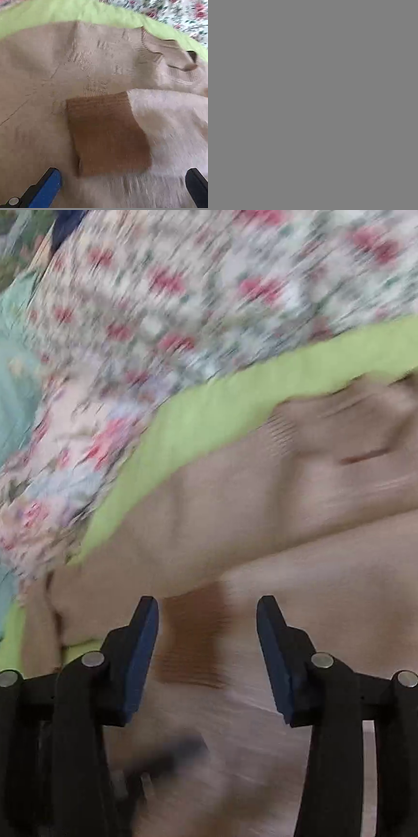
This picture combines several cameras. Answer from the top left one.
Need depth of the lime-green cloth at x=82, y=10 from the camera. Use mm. Approximately 275 millimeters.
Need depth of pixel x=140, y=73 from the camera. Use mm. Approximately 208 millimeters.
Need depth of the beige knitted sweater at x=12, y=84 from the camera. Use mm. Approximately 156 millimeters.
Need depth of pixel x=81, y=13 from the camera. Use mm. Approximately 267 millimeters.
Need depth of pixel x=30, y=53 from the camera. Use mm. Approximately 184 millimeters.
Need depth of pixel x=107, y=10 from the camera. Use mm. Approximately 302 millimeters.
